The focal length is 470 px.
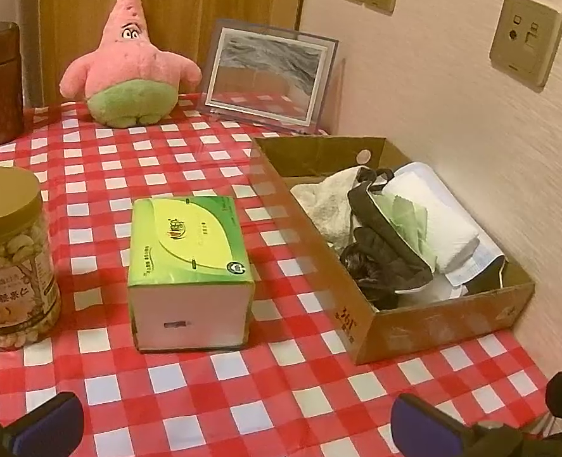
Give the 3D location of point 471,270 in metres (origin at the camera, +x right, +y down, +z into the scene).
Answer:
(0.203, 0.041, 0.474)

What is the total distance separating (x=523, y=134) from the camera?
45.2 cm

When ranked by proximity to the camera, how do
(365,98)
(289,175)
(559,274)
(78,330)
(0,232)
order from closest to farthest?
1. (0,232)
2. (78,330)
3. (559,274)
4. (289,175)
5. (365,98)

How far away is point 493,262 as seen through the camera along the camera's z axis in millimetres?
466

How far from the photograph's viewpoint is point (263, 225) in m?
0.561

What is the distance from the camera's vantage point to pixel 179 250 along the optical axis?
367 millimetres

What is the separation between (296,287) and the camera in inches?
18.81

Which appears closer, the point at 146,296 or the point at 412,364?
the point at 146,296

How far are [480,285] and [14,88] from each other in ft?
2.340

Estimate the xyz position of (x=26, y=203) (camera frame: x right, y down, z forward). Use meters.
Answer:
(-0.188, -0.023, 0.317)

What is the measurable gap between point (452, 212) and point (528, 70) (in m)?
0.177

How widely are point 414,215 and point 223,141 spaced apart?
36.1 centimetres

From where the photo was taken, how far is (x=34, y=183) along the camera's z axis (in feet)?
1.119

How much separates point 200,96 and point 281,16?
0.250m

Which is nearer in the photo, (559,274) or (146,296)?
(146,296)

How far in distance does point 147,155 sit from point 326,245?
0.355 meters

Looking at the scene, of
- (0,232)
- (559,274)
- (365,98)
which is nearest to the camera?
(0,232)

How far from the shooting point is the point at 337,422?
348mm

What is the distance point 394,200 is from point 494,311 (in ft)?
0.524

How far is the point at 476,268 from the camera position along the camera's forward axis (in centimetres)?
47.3

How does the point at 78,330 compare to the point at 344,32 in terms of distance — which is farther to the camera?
the point at 344,32

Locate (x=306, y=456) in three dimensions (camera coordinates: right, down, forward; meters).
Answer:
(0.022, 0.165, 0.318)

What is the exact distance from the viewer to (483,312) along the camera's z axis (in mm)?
431
